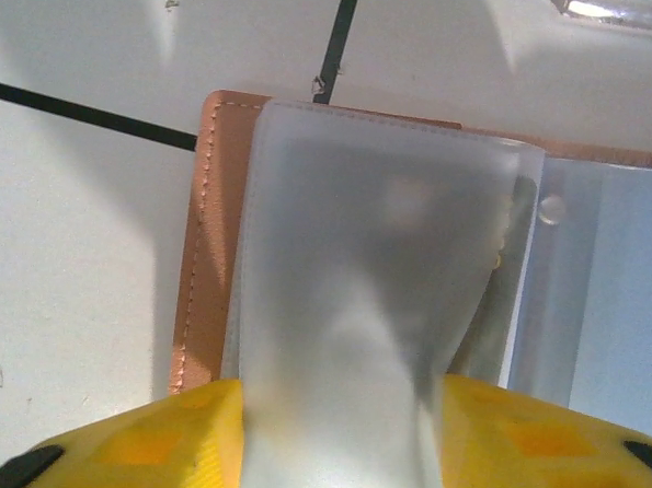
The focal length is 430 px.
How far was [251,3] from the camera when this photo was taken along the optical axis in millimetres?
103

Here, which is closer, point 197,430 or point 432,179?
point 197,430

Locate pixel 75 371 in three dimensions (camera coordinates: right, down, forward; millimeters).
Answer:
(-62, 32, 106)

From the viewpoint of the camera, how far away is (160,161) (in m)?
0.105

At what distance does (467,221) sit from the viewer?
0.297 feet

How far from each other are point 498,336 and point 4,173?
0.407ft

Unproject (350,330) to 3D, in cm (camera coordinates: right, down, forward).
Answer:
(0.5, 1.9, 9.5)

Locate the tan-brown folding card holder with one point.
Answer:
(204, 247)

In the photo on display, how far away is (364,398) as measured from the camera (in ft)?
0.316

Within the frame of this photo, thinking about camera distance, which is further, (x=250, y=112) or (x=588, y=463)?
(x=250, y=112)

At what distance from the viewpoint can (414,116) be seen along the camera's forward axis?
0.102 metres

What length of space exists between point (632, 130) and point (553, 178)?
0.025 metres

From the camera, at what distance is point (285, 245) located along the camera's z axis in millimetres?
93

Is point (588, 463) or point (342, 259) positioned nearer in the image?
point (588, 463)

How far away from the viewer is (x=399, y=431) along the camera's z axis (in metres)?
0.096

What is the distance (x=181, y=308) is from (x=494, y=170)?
0.077m

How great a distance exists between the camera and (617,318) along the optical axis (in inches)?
3.65

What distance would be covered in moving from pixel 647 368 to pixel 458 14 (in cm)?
9.0
